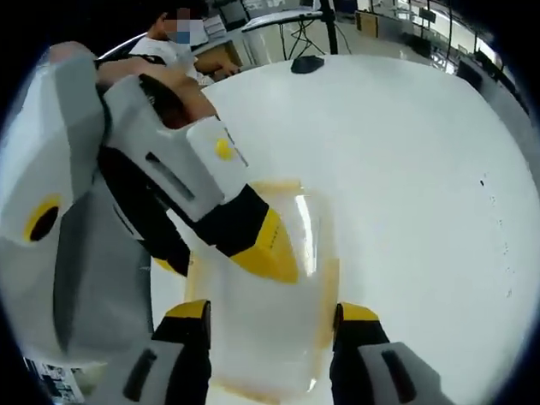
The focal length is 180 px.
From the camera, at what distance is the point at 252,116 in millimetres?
317

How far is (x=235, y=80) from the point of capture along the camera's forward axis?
16.67 inches

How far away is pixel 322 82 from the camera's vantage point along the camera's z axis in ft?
1.060

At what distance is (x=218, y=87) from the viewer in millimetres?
431

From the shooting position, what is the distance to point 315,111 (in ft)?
0.922

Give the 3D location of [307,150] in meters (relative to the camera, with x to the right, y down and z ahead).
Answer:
(0.053, -0.075, 0.247)

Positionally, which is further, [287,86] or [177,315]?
[287,86]

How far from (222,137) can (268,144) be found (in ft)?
0.726

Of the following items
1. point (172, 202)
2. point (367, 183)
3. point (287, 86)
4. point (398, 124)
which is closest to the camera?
point (172, 202)

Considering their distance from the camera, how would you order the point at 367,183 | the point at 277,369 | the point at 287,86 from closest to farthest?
1. the point at 277,369
2. the point at 367,183
3. the point at 287,86

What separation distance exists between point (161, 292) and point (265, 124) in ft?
1.059

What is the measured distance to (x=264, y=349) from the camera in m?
0.151

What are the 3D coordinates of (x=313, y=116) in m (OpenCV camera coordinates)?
(0.073, -0.146, 0.276)

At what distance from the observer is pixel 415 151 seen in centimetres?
20.2

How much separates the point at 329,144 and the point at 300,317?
8.97 inches

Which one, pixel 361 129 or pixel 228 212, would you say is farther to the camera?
pixel 361 129

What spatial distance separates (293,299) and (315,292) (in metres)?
0.024

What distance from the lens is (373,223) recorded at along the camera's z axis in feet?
0.595

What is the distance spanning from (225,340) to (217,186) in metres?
0.202

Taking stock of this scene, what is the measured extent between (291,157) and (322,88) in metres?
0.203

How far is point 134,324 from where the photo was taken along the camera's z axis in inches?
7.40

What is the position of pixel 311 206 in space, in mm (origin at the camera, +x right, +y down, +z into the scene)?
(50, 5, 210)

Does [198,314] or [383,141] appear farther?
[383,141]
